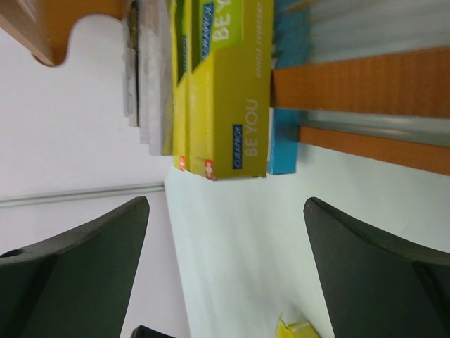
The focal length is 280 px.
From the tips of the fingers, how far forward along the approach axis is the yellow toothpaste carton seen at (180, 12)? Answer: 118 mm
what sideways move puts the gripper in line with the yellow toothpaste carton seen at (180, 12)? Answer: left 31 mm
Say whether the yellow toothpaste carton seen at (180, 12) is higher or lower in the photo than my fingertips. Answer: higher
